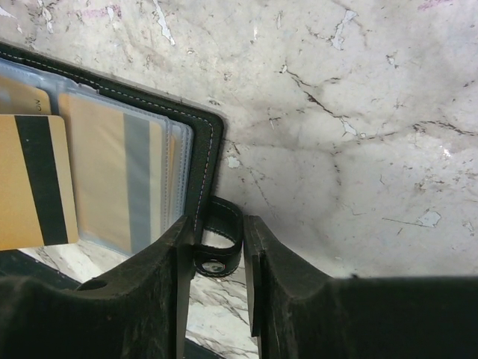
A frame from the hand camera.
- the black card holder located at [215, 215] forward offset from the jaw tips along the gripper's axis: 0.6 centimeters
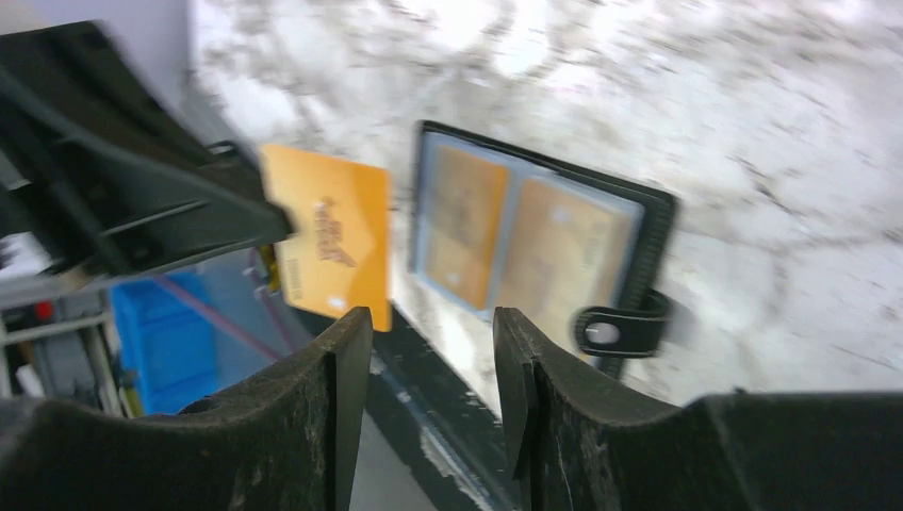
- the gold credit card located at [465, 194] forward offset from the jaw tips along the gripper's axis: 11.0 centimeters
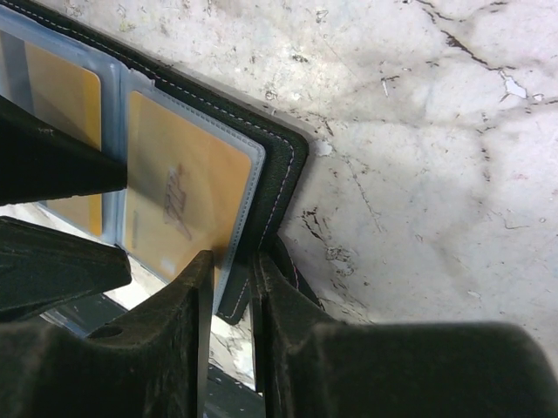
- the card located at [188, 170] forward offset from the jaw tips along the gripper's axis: 1.8 centimeters
